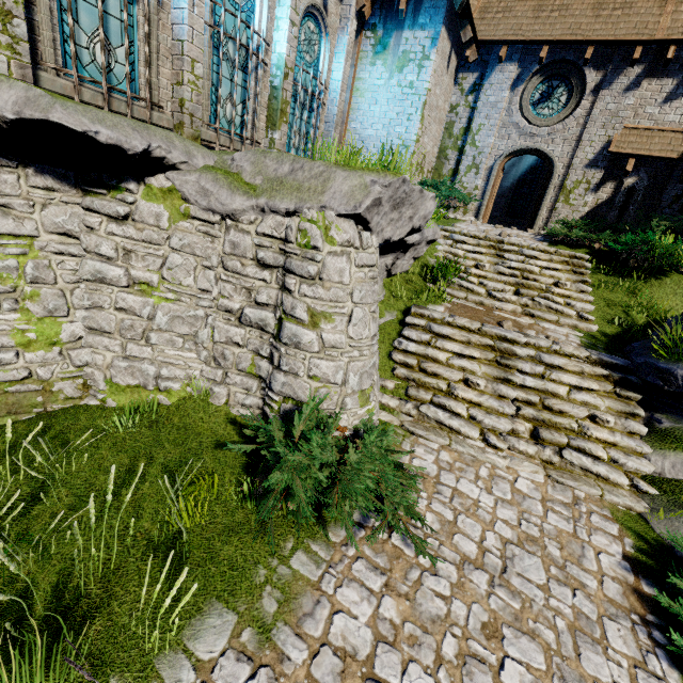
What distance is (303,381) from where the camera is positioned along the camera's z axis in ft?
16.4

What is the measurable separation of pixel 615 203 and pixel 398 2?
9.88 meters

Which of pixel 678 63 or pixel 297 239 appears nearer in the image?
pixel 297 239

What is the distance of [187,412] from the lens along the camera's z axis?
558cm

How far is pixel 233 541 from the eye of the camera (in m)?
3.83

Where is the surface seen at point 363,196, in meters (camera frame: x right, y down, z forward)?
(0.31, -2.04, 4.82)

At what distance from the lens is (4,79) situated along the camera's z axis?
12.6 feet

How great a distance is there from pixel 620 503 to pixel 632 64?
1312 cm

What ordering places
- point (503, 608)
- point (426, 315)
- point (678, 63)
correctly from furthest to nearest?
point (678, 63) → point (426, 315) → point (503, 608)

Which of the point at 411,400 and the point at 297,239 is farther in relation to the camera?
the point at 411,400

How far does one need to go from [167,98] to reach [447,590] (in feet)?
31.9

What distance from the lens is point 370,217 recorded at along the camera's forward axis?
500cm

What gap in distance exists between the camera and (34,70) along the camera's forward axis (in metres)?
5.11

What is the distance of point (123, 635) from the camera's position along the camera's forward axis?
114 inches

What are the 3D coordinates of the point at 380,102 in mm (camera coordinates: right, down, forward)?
(1364, -8354, 11961)

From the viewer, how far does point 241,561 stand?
144 inches

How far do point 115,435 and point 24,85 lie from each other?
14.4ft

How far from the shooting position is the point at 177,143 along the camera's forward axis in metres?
4.98

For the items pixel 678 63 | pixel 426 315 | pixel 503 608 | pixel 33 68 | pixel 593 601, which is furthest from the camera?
pixel 678 63

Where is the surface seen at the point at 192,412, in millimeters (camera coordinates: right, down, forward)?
(-2427, 1157, 5566)

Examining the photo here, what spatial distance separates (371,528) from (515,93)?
15215 millimetres

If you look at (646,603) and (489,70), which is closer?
(646,603)

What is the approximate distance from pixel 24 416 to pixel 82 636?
12.0 feet
